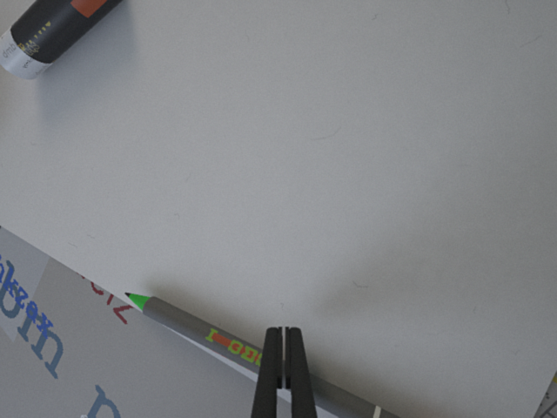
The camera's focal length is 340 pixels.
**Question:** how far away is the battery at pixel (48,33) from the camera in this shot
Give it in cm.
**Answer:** 15.5

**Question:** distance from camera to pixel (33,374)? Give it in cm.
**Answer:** 19.8

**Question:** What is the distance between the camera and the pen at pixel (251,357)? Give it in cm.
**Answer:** 12.9

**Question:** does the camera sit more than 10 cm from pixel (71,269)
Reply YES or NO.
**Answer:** YES.

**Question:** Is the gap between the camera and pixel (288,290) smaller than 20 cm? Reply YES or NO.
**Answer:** YES.

